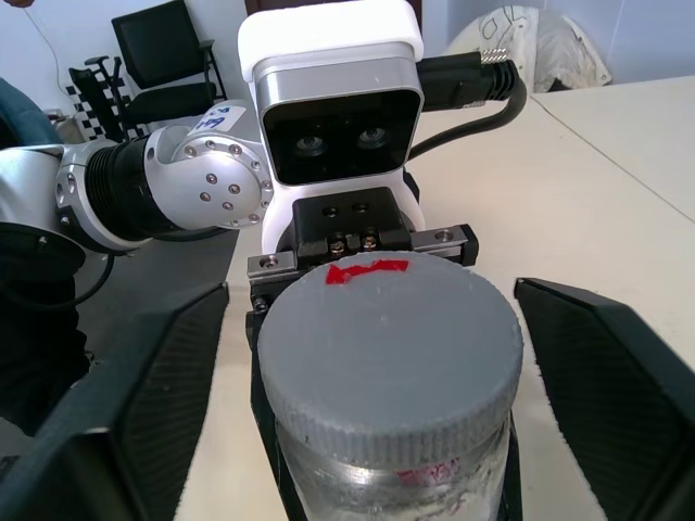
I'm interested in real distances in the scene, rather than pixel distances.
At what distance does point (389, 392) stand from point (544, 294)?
0.04m

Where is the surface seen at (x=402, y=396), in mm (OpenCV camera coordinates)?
(10, 22, 66)

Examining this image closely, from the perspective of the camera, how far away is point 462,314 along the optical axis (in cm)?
8.0

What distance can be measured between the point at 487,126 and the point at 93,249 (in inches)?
9.15

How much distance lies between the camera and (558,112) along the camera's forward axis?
0.58 m

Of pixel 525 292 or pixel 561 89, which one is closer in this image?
pixel 525 292

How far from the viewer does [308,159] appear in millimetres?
126

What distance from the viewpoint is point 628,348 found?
0.06 m

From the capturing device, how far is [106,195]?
230mm

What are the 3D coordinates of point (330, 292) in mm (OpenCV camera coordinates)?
(-2, 7, 87)

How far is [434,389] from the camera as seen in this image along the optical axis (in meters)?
0.07

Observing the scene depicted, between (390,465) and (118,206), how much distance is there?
0.22 m

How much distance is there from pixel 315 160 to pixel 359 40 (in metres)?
0.04

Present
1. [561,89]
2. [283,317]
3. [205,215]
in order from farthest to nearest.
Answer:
[561,89], [205,215], [283,317]

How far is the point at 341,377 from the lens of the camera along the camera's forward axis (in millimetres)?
70

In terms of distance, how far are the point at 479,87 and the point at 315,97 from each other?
58 mm

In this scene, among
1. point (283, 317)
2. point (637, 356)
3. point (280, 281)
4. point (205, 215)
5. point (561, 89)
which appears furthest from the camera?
point (561, 89)

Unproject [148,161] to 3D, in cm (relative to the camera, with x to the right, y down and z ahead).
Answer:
(-9.8, -4.8, 21.6)

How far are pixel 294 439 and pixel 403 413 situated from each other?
0.02 m

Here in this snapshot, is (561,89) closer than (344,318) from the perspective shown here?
No

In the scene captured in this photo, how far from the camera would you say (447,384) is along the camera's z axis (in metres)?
0.07

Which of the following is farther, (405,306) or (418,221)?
(418,221)

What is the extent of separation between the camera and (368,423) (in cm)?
6.3
